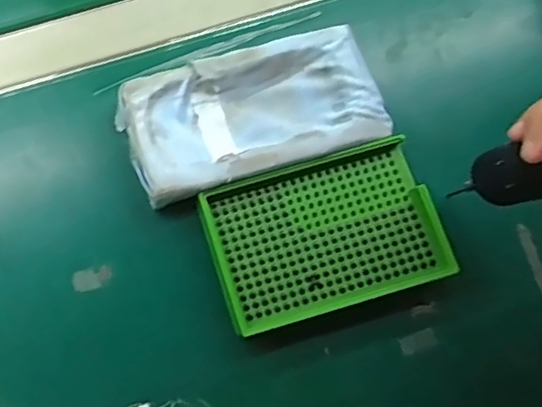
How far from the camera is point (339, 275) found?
0.380m

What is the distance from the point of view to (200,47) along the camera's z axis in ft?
1.352

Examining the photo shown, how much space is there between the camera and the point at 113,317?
1.175ft

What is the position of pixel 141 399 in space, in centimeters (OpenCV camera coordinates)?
(-8.1, 12.0, 35.4)

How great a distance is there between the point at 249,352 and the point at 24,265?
152 millimetres

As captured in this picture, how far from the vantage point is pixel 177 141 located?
0.358 metres

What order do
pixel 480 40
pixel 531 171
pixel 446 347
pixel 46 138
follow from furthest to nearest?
pixel 480 40
pixel 446 347
pixel 46 138
pixel 531 171

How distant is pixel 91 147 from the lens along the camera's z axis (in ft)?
1.213

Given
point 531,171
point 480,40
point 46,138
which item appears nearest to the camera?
point 531,171

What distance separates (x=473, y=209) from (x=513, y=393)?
0.114 meters

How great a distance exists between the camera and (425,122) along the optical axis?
430 millimetres

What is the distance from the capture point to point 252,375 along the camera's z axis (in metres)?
0.372

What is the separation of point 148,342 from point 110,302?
3.4 centimetres

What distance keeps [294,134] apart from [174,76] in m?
0.086

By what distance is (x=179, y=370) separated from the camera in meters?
0.362

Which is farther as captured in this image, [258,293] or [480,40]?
[480,40]

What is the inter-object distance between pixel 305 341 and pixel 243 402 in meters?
0.054

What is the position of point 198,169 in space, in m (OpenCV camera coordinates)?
(-0.046, -0.021, 0.355)

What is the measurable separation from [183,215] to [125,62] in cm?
11.9

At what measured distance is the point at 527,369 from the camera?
0.407 meters

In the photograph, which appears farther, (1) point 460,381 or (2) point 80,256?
(1) point 460,381

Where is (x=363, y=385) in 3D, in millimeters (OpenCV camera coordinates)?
(52, 111, 386)

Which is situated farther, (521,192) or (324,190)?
(324,190)
